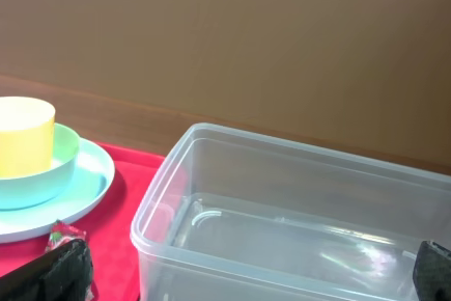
Along the gripper's forward direction, how far do the fingertips have left to the light-blue bowl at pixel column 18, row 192, in m?
Answer:
0.182 m
Along the gripper's forward direction, how far do the fingertips have left to the cup, in m?
Answer:
0.203 m
What left-right shift would put the TCP in line with the light-blue bowl, in m?
Answer:
Left 0.217 m
